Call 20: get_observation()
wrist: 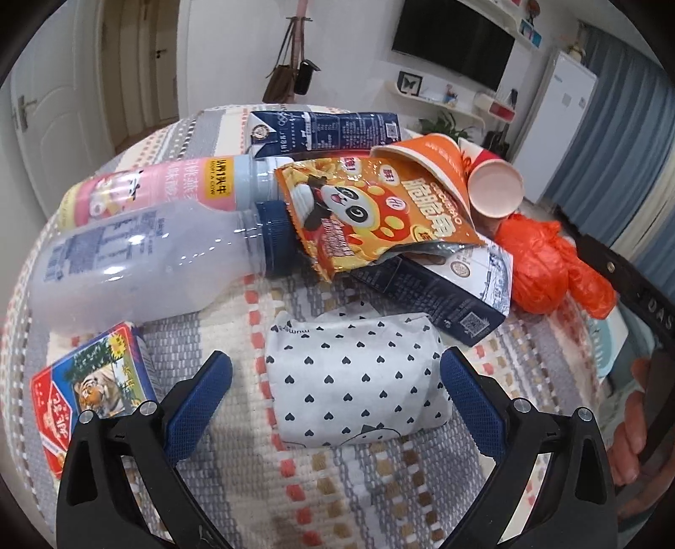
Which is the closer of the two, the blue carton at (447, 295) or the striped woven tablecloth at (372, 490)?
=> striped woven tablecloth
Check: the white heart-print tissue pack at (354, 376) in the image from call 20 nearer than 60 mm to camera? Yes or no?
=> no
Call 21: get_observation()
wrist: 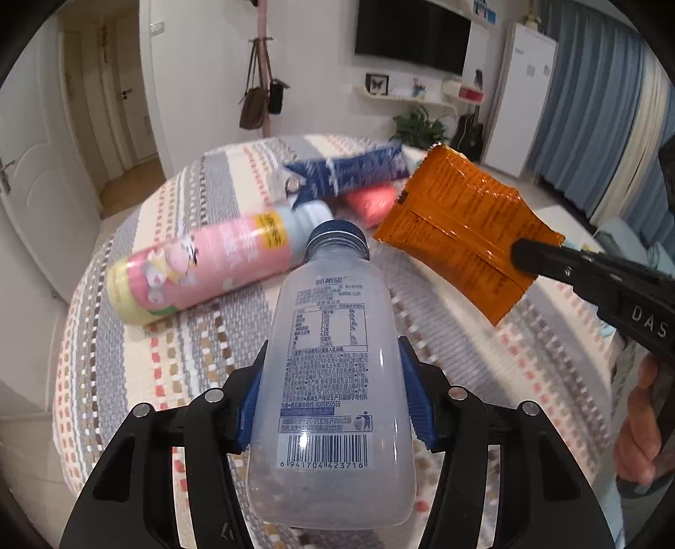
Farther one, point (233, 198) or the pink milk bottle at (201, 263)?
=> point (233, 198)
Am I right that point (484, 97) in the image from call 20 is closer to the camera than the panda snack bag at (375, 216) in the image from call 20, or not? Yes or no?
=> no
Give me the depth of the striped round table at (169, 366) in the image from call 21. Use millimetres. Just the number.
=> 143
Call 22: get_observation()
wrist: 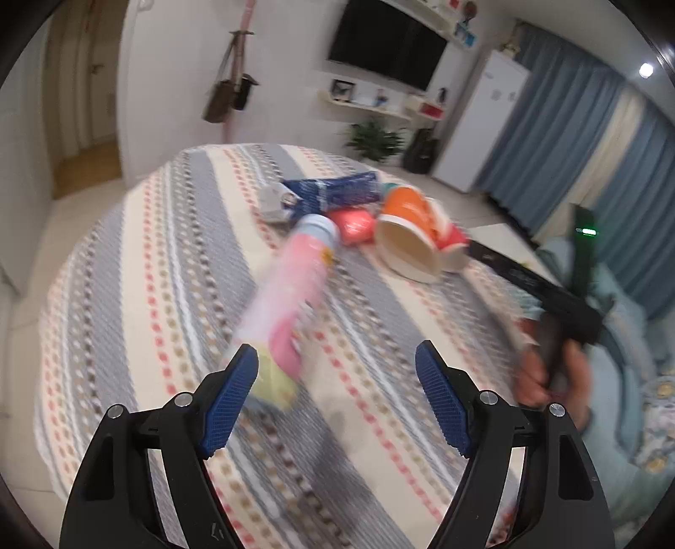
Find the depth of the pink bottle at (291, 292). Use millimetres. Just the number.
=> 170
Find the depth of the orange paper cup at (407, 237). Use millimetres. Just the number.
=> 244
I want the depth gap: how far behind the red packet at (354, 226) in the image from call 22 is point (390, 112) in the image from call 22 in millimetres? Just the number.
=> 1552
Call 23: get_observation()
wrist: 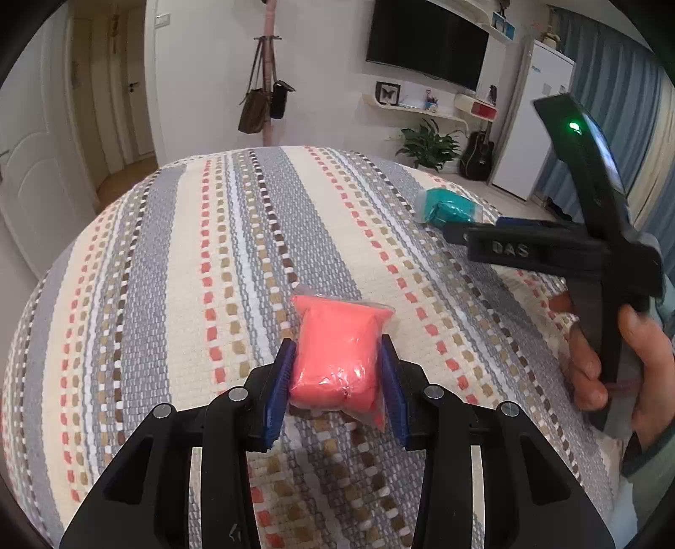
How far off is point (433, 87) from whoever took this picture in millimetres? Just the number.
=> 1479
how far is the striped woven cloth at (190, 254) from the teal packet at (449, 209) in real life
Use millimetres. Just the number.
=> 211
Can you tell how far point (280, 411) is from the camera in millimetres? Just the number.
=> 81
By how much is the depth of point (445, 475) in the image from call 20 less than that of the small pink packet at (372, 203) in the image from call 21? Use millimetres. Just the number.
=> 140
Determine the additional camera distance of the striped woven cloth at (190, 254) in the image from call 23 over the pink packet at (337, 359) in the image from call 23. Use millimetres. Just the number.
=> 66
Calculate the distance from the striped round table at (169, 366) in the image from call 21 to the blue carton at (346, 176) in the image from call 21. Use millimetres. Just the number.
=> 202
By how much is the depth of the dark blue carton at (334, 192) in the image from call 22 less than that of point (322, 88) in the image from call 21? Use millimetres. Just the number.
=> 1122
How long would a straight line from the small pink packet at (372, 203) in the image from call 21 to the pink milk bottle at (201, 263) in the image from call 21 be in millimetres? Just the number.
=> 153
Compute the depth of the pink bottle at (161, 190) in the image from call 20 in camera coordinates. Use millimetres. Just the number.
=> 96
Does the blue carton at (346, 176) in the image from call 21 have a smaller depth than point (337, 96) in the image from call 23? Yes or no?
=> yes
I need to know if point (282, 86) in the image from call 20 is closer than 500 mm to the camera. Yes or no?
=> no
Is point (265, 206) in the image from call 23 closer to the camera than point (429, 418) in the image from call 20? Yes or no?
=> no
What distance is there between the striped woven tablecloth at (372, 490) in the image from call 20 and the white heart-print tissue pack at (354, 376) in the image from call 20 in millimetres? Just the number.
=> 53
